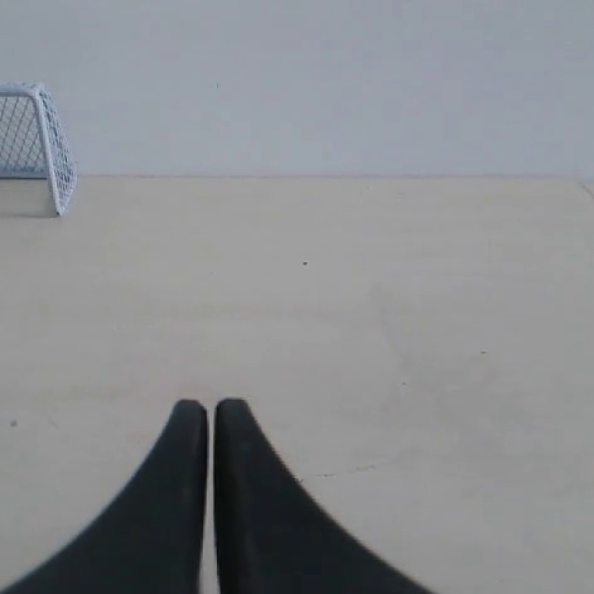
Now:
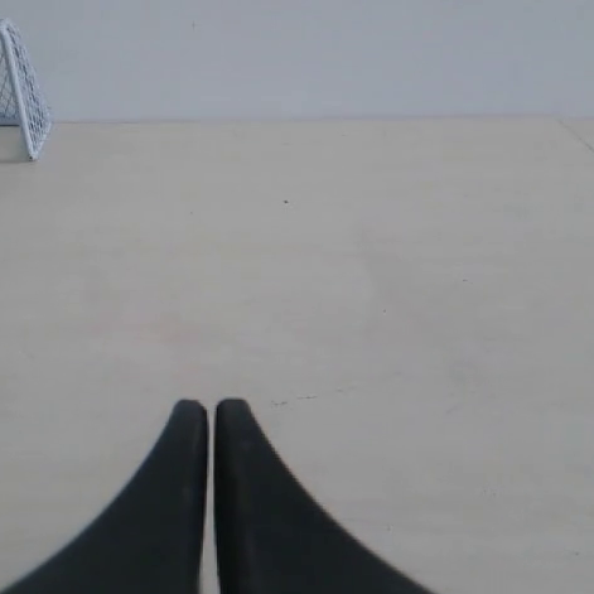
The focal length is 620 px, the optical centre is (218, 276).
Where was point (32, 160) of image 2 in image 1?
[59, 216]
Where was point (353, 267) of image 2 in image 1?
[372, 336]
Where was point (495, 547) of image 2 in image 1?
out of view
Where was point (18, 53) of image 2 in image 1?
[49, 116]
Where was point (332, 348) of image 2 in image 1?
[350, 422]
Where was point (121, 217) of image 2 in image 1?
[144, 277]
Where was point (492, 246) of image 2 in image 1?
[511, 316]
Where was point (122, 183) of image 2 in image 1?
[146, 241]
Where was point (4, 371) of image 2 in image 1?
[27, 438]
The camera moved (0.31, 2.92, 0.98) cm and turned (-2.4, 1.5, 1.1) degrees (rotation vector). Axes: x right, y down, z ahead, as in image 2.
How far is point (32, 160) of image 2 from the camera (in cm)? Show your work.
Match in image 1: (59, 216)
Lens distortion: small
Corrected for the turn = (59, 216) rotated by (2.4, -1.5, -1.1) degrees = (39, 192)
Parallax in y = 192 − 160 = 32 px
Pixels from centre = 192 − 276 = -84 px
Depth = (focal length × move down − pixels from centre × move ahead) ÷ parallax = (620 × 2.92 − (-84) × 0.98) ÷ 32 = (1810.4 − (-82.32)) ÷ 32 = 1892.72 ÷ 32 = 59.1 cm
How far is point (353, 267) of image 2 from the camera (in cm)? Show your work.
Match in image 1: (372, 336)
Lens distortion: small
Corrected for the turn = (372, 336) rotated by (2.4, -1.5, -1.1) degrees = (355, 307)
Parallax in y = 307 − 267 = 40 px
Pixels from centre = 307 − 276 = 31 px
Depth = (focal length × move down − pixels from centre × move ahead) ÷ parallax = (620 × 2.92 − 31 × 0.98) ÷ 40 = (1810.4 − 30.38) ÷ 40 = 1780.02 ÷ 40 = 44.5 cm
